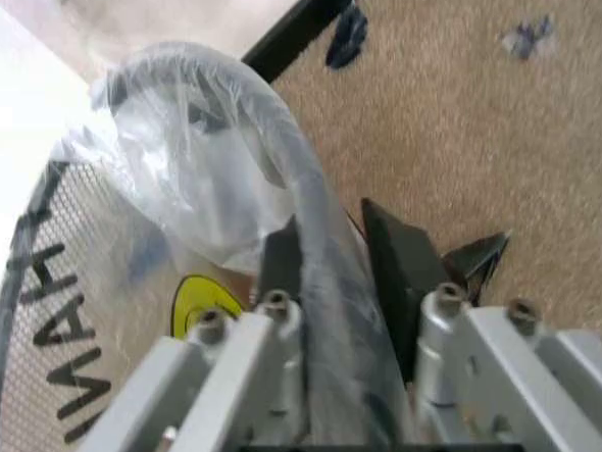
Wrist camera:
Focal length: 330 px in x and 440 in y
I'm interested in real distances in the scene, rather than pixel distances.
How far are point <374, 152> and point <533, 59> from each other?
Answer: 6.3 in.
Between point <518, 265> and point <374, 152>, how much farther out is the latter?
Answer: 3.3 in.
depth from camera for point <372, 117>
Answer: 14.9 in.
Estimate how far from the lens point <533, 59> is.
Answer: 12.0 in.
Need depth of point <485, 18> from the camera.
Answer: 13.0 in.
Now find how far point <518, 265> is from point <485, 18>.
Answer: 7.4 in.
